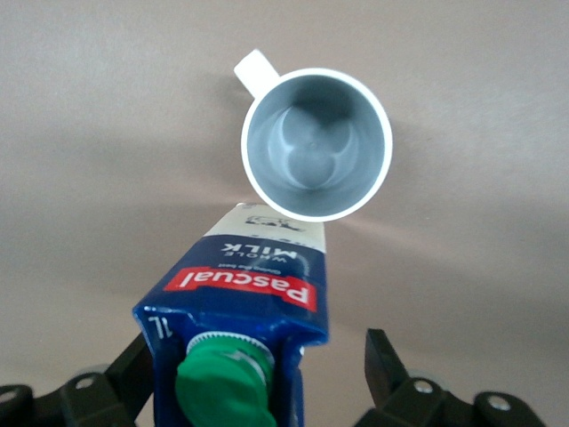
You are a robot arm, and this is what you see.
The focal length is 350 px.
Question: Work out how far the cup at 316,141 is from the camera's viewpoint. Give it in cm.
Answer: 27.6 centimetres

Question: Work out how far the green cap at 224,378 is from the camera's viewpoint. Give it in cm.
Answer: 10.6 centimetres

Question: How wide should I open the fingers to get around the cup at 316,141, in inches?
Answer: 3.1 inches

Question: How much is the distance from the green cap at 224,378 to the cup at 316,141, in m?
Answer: 0.207 metres

